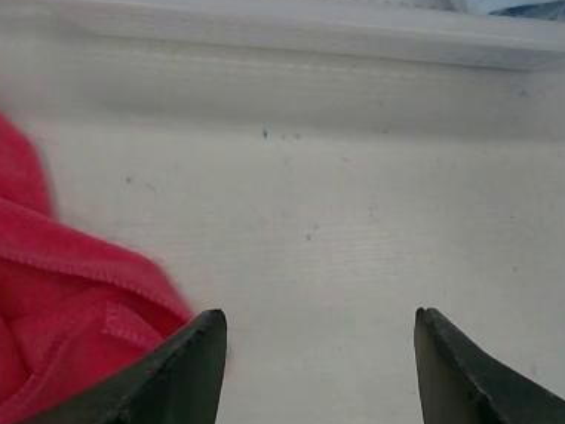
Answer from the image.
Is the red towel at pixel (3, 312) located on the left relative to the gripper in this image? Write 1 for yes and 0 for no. 1
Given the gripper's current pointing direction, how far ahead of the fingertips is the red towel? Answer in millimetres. 67 mm.
